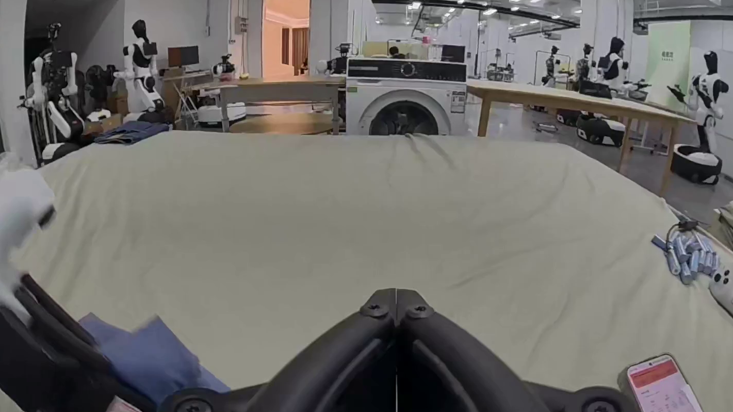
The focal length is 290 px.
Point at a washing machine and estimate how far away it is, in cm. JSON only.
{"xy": [393, 96], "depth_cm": 137.1}
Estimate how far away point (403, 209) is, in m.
0.510
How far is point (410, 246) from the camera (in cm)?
40.4
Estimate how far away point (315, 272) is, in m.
0.342
